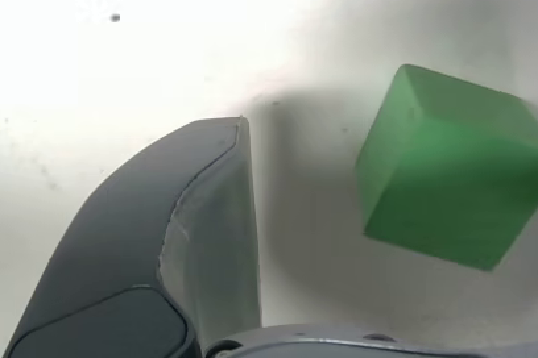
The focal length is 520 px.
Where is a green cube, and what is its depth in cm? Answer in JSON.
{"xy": [458, 166], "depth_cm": 13.0}
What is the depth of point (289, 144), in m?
0.179
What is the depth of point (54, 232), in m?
0.213
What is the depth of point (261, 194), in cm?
19.1
